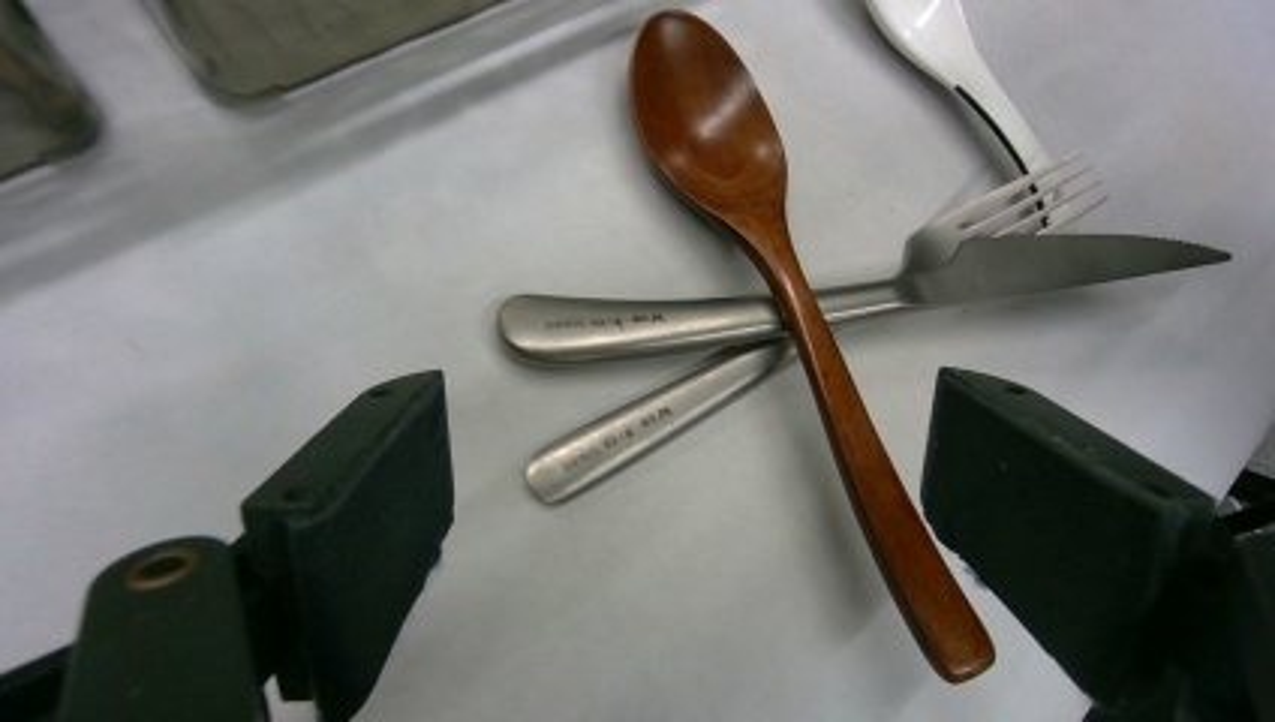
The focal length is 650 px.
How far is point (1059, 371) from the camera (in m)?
0.210
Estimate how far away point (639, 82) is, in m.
0.175
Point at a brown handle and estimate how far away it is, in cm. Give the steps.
Position in the image: (948, 633)
Endpoints: (759, 258), (971, 676)
Span in pixels = √((971 − 759)² + (676 − 258)²) = 469 px
True span ≈ 10.6 cm
Depth = focal length × true span ÷ span in pixels = 650 × 10.6 ÷ 469 = 14.7 cm
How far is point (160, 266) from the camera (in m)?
0.139
